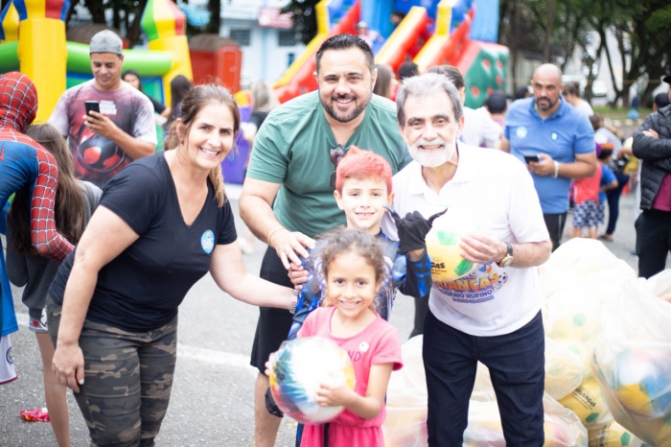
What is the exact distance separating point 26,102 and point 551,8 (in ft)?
60.2

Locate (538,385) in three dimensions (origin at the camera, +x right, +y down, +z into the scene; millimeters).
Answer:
(825, 657, 2756)

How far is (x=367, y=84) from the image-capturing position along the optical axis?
3.02m

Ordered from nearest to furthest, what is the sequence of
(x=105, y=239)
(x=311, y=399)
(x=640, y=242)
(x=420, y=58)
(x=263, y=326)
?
1. (x=311, y=399)
2. (x=105, y=239)
3. (x=263, y=326)
4. (x=640, y=242)
5. (x=420, y=58)

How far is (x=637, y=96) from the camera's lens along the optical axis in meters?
28.8

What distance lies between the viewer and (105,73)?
16.3 ft

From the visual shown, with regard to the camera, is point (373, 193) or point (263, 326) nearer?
point (373, 193)

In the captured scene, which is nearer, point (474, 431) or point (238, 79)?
point (474, 431)

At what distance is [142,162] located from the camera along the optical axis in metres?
2.56

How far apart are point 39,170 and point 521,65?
1595 inches

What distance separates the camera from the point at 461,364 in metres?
2.82

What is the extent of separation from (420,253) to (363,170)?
14.1 inches

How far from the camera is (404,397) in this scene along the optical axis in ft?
11.4

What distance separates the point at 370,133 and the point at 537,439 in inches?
59.0

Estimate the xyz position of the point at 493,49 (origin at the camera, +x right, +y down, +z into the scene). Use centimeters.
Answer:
(312, -345, 1342)

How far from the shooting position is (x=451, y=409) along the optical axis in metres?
2.84

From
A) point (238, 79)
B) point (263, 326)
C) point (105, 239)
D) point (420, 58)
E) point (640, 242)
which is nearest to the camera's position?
point (105, 239)

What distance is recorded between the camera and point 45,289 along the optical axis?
11.2ft

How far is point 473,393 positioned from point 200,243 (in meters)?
1.75

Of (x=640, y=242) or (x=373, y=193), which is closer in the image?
(x=373, y=193)

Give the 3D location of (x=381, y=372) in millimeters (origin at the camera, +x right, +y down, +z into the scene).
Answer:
(152, 487, 2215)

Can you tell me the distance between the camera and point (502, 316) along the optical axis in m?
2.69

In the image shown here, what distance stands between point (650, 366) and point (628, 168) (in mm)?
9922
